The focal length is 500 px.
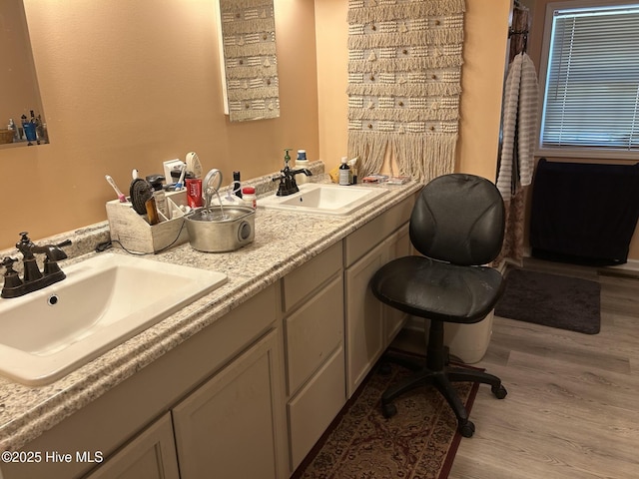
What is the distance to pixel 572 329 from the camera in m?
2.99

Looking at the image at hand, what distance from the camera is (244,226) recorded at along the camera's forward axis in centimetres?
164

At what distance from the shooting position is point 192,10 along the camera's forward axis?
1973 millimetres

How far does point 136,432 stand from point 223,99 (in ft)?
4.94

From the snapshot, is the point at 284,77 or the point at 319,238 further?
the point at 284,77

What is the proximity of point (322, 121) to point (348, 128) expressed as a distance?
0.59ft

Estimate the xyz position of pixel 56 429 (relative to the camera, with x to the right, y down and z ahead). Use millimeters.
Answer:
(-467, 337, 892)

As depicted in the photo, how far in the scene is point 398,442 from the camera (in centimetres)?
208

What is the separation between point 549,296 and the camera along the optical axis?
11.3ft

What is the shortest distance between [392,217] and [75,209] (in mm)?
1411

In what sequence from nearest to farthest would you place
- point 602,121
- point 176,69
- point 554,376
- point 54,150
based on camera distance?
point 54,150
point 176,69
point 554,376
point 602,121

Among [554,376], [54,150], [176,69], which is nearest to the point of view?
[54,150]

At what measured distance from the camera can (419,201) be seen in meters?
2.40

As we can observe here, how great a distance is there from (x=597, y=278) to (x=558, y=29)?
6.38 feet

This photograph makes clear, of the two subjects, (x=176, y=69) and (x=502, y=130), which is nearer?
(x=176, y=69)

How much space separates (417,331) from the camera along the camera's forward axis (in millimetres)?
2971

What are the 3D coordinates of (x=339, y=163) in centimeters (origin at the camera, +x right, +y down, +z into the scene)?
(12, -45, 296)

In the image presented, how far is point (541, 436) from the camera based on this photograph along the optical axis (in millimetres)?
2090

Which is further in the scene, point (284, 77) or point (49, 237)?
point (284, 77)

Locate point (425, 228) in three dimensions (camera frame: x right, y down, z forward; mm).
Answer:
(505, -54, 2387)

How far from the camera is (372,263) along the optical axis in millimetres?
2289

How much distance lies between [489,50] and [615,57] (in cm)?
199

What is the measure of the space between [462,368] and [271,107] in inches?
62.3
